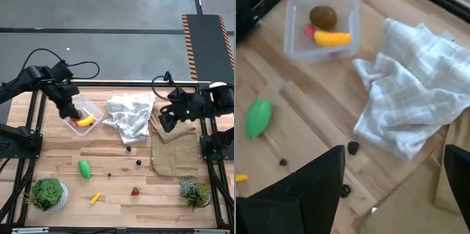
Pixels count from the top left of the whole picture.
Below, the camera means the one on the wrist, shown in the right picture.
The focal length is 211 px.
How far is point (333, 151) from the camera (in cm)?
9.6
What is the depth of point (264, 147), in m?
0.475
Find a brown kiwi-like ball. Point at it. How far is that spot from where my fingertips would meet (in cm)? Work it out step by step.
Where the fingertips would meet: pixel (397, 152), depth ≈ 10.9 cm
Brown kiwi-like ball: pixel (323, 15), depth ≈ 48.9 cm
Forward = object depth − fingertip depth = 48.9 − 10.9 = 38.0 cm
Right of the fingertips ≈ -13.7 cm
Down from the fingertips ≈ -25.6 cm
Straight-line distance = √(forward² + right² + down²) = √(38.0² + (-13.7)² + (-25.6)²) = 47.8 cm
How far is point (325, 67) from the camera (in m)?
0.502
